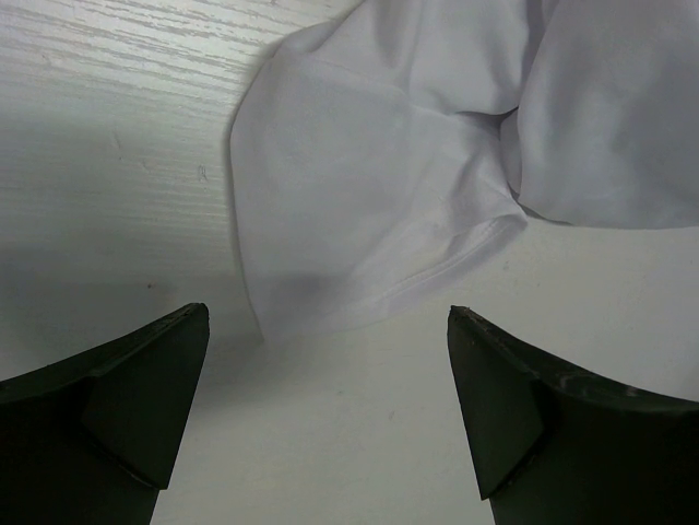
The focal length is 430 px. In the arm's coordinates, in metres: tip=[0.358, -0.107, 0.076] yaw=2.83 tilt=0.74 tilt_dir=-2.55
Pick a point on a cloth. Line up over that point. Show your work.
Cloth: at (377, 216)
Going straight down, the gripper lands at: (265, 265)
Error right in the image ≈ 0.060 m
Error up in the image ≈ 0.018 m
Image right, in the arm's axes = (cos(yaw), sin(yaw)) = (cos(2.83), sin(2.83)) = (-0.952, 0.307)
Image up, in the arm's axes = (-sin(yaw), cos(yaw)) = (-0.307, -0.952)
Move = error right × image right + error up × image up = 0.060 × (-0.952, 0.307) + 0.018 × (-0.307, -0.952) = (-0.063, 0.001) m
Target = tip + move = (0.358, -0.107) + (-0.063, 0.001) = (0.295, -0.106) m
Distance to move = √((-0.063)² + 0.001²) = 0.063 m
Lined up before the move (within 0.02 m)? 0.063 ≥ 0.02, so no
